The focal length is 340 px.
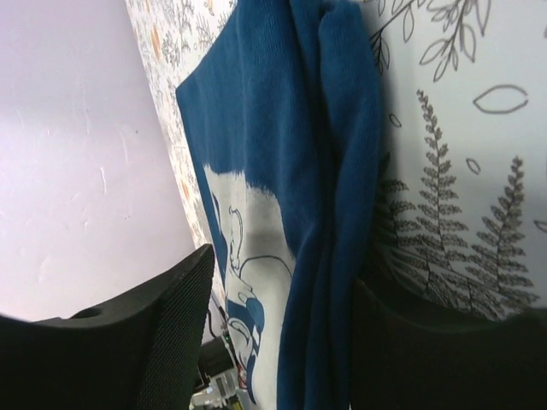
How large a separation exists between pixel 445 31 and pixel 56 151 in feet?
2.52

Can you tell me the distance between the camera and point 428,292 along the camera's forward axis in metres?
0.10

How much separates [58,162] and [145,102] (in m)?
0.21

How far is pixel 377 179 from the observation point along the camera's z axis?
10.8 centimetres

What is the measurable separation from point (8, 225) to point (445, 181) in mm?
815

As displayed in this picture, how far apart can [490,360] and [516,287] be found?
40mm

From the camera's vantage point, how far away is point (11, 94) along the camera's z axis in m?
0.62

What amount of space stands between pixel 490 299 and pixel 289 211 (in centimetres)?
6.3

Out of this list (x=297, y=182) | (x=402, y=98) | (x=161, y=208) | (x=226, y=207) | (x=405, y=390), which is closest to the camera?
(x=405, y=390)

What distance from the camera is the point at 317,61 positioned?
0.10m

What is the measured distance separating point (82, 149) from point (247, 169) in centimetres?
68.6

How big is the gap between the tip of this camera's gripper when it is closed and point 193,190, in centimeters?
40.2

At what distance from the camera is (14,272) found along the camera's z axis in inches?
26.91

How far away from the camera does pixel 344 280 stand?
11.0 cm

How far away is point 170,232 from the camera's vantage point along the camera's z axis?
805 millimetres

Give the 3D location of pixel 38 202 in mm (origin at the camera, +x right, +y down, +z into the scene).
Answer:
(-478, -14, 676)

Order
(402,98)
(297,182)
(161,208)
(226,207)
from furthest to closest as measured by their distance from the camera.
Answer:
(161,208), (226,207), (297,182), (402,98)

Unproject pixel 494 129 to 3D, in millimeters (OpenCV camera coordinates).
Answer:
(46, -16, 69)

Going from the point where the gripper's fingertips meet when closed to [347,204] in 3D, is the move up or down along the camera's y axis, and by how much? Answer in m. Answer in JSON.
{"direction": "up", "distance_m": 0.020}

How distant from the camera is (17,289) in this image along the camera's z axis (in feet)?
2.28

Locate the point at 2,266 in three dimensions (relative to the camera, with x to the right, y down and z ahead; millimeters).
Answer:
(-551, 116, 673)

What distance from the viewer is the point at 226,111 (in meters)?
0.18

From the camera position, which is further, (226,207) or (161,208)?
(161,208)

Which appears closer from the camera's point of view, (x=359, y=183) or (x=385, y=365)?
(x=385, y=365)

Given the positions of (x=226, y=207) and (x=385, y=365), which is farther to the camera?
(x=226, y=207)

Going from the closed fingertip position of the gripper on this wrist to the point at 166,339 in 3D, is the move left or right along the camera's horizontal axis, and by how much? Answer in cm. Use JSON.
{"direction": "left", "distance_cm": 2.6}

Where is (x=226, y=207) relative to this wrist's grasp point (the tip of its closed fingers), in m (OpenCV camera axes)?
(-0.029, -0.020, 0.068)
